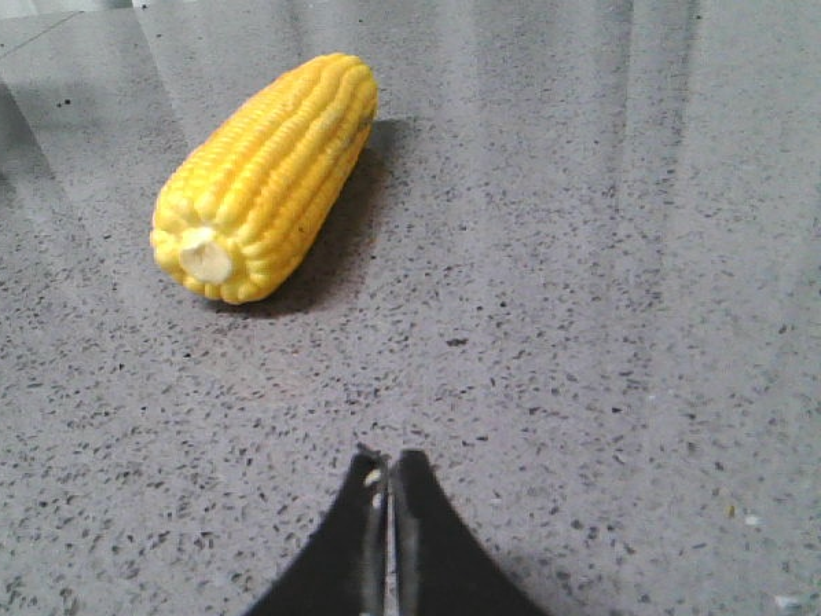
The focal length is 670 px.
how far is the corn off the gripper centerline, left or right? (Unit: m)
0.043 m to the left
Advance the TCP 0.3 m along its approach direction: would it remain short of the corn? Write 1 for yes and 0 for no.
0
